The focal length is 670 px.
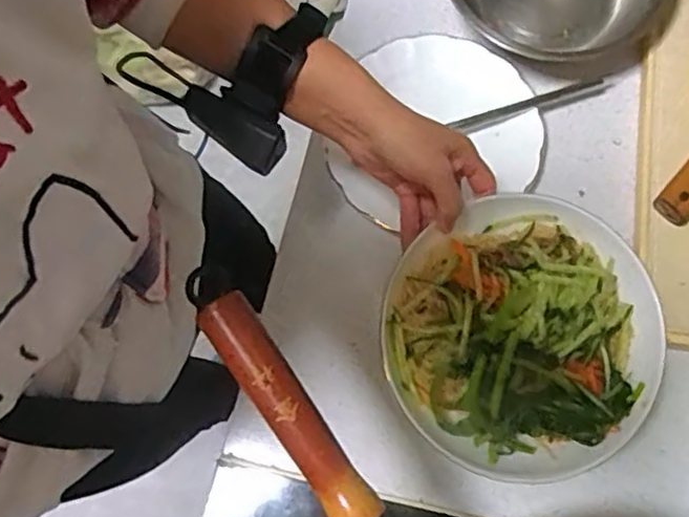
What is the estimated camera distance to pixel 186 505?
1.310 metres

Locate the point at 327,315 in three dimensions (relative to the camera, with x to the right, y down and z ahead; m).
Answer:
(-0.014, 0.049, 0.583)

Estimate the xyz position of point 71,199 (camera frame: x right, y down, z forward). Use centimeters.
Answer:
(-11.6, -2.5, 29.8)

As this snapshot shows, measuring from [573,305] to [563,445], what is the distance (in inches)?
4.05

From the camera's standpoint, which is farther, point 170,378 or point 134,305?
point 170,378

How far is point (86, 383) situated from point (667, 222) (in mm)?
468

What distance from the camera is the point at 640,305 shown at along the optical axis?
465 mm

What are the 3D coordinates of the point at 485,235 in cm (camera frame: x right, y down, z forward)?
(10.6, -1.7, 49.6)

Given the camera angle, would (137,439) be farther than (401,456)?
Yes

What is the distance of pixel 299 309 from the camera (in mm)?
586

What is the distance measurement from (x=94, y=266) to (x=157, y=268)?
12.2 cm

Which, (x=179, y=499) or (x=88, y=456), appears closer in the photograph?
(x=88, y=456)

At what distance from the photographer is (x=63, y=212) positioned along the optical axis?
0.979 ft

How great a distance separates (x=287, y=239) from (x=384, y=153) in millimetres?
172

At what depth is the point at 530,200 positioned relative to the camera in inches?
18.83

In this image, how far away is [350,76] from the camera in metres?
0.444

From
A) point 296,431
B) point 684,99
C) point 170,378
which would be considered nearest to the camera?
point 296,431

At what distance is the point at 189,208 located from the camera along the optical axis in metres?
0.497

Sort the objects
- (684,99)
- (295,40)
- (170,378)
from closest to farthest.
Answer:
(295,40), (170,378), (684,99)

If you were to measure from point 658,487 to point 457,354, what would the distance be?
0.221 metres

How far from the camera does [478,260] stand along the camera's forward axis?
466 millimetres

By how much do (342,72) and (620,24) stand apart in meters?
0.317

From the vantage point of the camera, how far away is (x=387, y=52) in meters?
0.621
